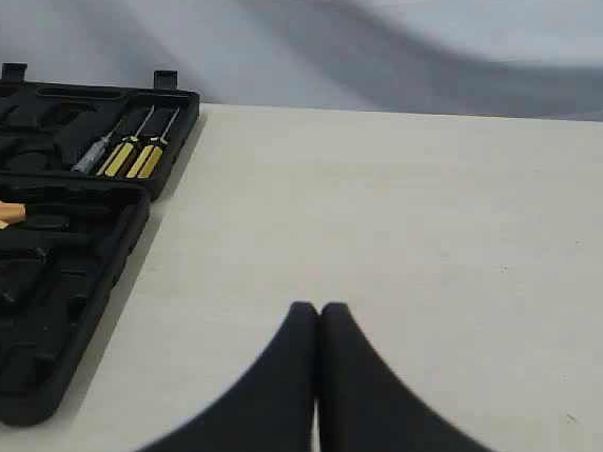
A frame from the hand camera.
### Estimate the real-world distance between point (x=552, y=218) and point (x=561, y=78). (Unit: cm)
~45.7 cm

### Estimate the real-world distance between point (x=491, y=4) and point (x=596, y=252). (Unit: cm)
~50.6 cm

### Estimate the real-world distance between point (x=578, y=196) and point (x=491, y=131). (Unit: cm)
~15.1 cm

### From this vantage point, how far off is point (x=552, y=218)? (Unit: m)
It's 0.472 m away.

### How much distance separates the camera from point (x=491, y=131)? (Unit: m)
Looks like 0.623 m.

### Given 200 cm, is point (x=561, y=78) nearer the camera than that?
yep

